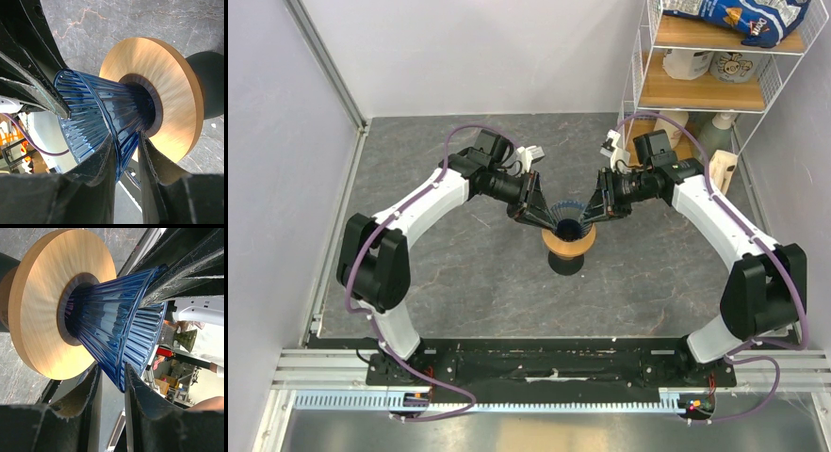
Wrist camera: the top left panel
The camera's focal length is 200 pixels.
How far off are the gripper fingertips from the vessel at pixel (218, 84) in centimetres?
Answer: That's about 15.8cm.
